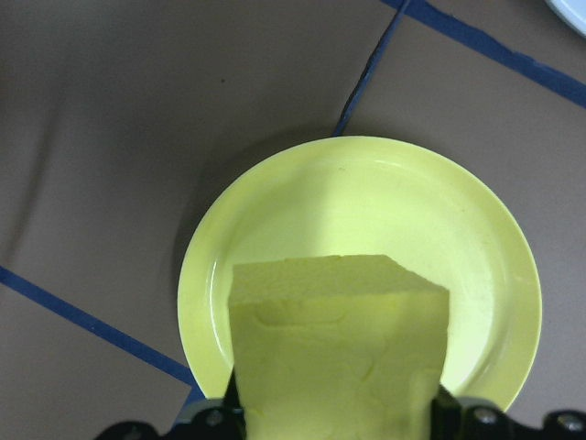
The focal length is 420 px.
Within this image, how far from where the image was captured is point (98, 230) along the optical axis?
0.296 metres

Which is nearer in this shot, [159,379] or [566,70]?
[566,70]

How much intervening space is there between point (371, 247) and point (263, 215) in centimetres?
7.2

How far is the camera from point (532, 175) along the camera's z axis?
260 mm

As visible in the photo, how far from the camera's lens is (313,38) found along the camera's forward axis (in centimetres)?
26.1

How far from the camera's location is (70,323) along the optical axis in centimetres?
30.6

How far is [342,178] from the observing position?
262 millimetres

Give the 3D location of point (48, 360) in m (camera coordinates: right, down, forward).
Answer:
(-0.184, 0.105, 0.312)

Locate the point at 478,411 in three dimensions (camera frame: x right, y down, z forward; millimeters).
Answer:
(54, 57, 125)

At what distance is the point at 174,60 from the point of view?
27.2 centimetres

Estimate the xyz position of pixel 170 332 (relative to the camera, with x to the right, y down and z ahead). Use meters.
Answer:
(-0.089, 0.080, 0.300)

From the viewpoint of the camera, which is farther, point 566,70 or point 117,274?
point 117,274

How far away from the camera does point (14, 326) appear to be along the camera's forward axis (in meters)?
0.311

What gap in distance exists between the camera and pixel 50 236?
301 mm

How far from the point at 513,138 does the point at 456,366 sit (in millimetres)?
147

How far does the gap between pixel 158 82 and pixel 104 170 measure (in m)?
0.071

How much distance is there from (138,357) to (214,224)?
11.8 cm

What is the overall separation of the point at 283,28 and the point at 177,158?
10.7cm

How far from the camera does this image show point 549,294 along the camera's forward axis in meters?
0.269

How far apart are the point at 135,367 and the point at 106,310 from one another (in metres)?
0.046

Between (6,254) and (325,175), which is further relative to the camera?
(6,254)
